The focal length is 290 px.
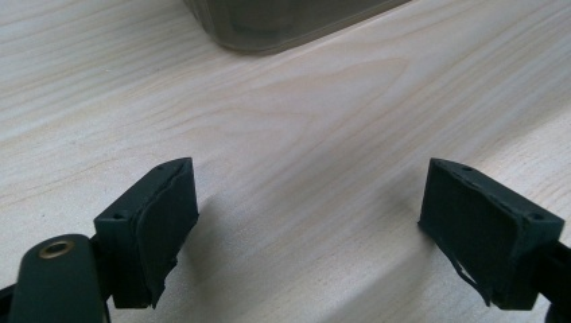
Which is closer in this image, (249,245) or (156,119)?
(249,245)

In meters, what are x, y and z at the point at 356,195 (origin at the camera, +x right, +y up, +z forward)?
(0.026, -0.013, 0.108)

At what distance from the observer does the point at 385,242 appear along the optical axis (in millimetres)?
100

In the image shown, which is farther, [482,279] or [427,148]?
[427,148]

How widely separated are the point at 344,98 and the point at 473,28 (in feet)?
0.285

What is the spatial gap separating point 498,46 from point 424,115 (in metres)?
0.064

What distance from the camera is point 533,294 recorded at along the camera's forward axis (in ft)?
0.210

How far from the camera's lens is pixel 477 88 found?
0.133m

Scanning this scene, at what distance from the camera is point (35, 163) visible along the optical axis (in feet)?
0.370

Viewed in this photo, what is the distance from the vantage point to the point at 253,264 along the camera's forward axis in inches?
3.79

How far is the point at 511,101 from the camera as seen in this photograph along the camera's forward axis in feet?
0.427

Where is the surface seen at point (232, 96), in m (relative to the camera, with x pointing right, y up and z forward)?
(-0.023, 0.029, 0.128)

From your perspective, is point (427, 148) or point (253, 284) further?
point (427, 148)

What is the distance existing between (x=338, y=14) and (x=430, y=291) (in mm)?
130

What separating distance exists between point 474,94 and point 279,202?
102 mm

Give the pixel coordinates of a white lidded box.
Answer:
[283,20]

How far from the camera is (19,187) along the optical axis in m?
0.108

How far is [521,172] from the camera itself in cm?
11.4
